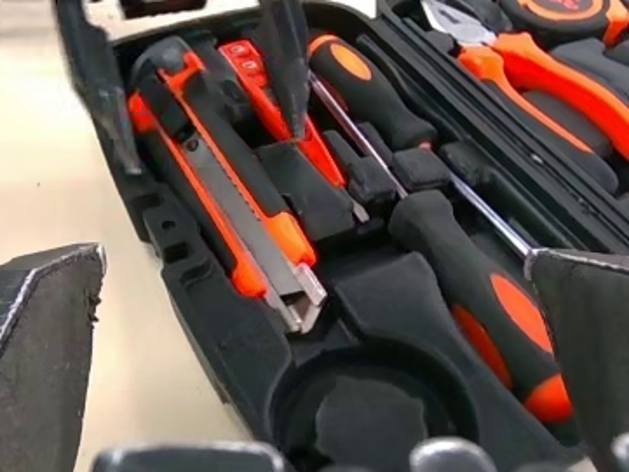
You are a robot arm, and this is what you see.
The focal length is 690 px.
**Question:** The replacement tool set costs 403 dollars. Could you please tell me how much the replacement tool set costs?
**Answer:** 403 dollars

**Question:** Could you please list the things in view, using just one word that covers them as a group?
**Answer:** Tools

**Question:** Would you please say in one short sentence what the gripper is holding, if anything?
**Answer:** The gripper doesn't appear to be holding anything.

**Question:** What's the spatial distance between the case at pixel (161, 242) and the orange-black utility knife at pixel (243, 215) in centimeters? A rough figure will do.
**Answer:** ~3 cm

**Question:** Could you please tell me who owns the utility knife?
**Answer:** Can't tell from the photo.

